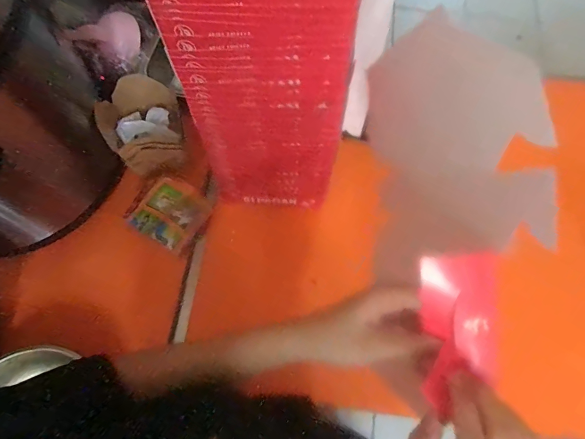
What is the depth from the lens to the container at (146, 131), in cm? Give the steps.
Edge pixels: (140, 73), (140, 176)
Actual size across the view: about 17.1 cm
Size in pixels = 176 - 73 = 103 px
Focal length: about 380 px
Distance = focal length * actual size / size in pixels = 380 * 17.1 / 103 = 63.1 cm
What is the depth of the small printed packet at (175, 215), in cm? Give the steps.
Edge pixels: (211, 184), (163, 246)
Actual size across the view: about 13.4 cm
Size in pixels = sqrt((211 - 163)^2 + (246 - 184)^2) = 78 px
Distance = focal length * actual size / size in pixels = 380 * 13.4 / 78 = 65.3 cm
